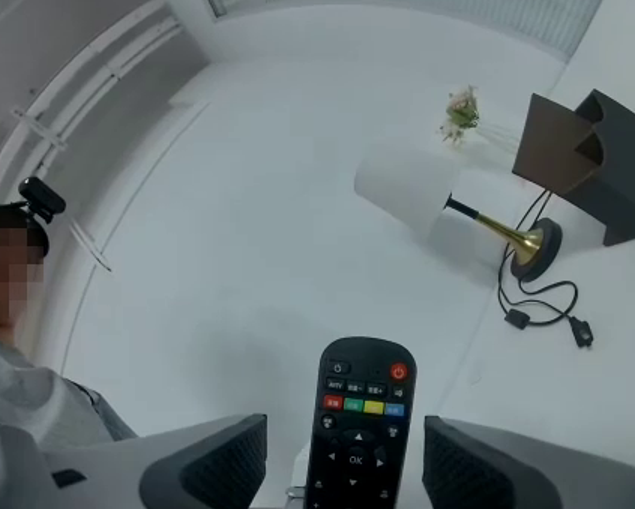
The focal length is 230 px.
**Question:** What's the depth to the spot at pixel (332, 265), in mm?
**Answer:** 583mm

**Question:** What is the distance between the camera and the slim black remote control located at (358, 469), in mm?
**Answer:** 65mm

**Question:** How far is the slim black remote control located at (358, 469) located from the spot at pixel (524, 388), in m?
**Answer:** 0.300m

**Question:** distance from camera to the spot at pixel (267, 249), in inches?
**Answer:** 25.4in

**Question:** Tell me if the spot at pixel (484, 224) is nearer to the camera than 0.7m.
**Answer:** Yes

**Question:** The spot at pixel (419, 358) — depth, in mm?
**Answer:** 447mm

